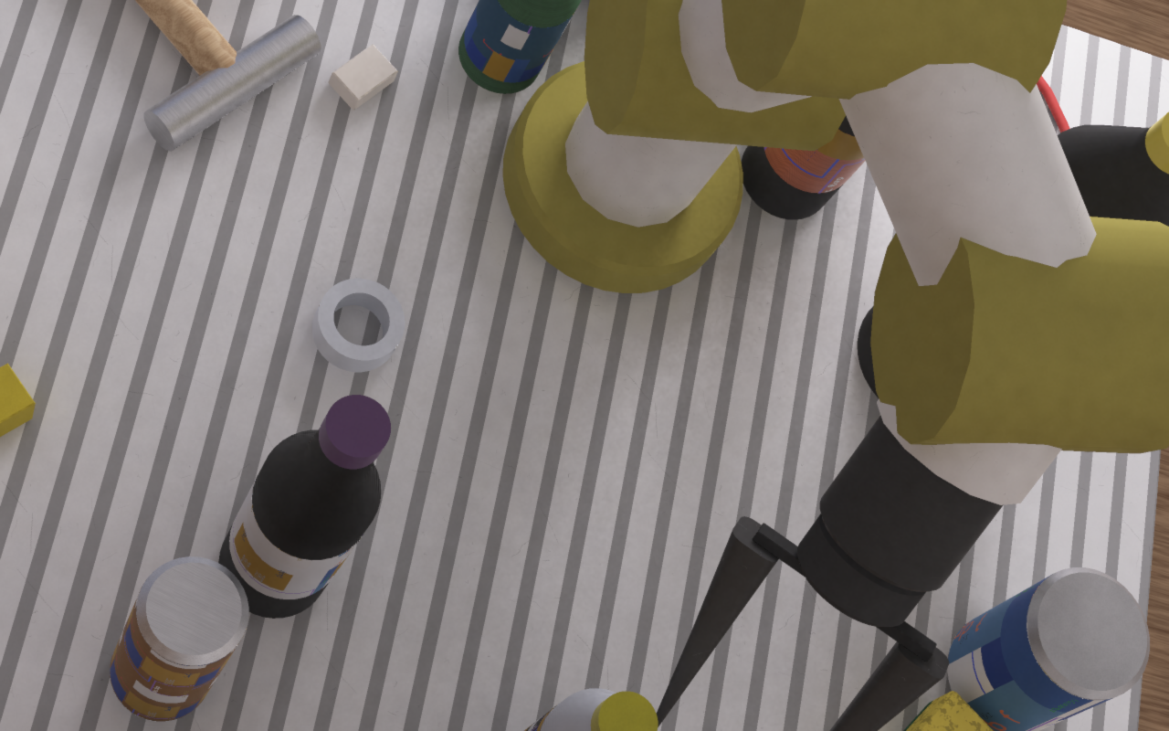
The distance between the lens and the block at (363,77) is 133 cm.
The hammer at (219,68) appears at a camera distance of 130 cm.
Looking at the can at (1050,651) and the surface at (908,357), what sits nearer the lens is the surface at (908,357).
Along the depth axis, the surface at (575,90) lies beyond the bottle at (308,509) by 27 cm.
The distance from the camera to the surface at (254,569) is 116 cm.
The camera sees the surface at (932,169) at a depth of 98 cm.
